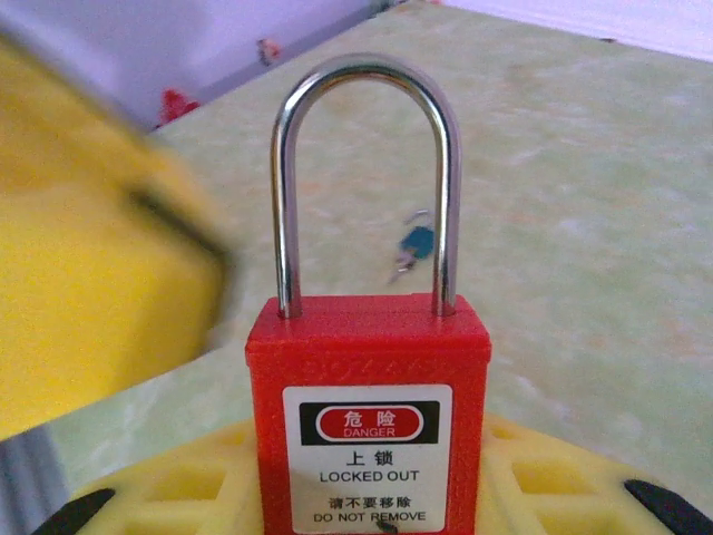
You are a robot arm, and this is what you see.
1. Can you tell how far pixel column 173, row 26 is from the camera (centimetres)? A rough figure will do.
59 centimetres.
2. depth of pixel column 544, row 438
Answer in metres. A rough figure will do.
0.08 metres.
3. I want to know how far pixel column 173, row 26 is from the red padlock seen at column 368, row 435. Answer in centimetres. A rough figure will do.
69 centimetres.
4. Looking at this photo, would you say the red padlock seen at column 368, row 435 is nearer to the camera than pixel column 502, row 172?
Yep.
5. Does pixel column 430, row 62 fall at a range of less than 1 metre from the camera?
Yep.
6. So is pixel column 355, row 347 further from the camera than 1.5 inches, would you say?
Yep.
